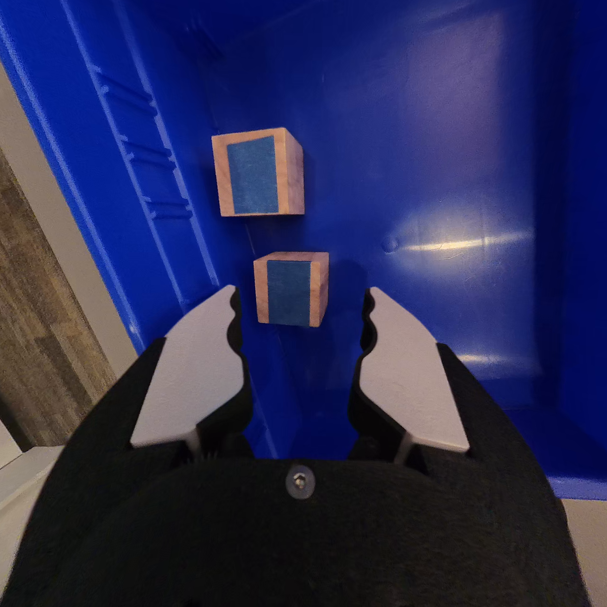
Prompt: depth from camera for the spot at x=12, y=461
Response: 167.1 cm

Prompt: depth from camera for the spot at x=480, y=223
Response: 14.7 cm

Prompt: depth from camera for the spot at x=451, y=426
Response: 6.4 cm

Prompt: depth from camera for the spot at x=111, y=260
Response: 9.3 cm

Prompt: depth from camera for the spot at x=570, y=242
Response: 13.8 cm

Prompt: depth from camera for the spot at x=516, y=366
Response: 16.9 cm

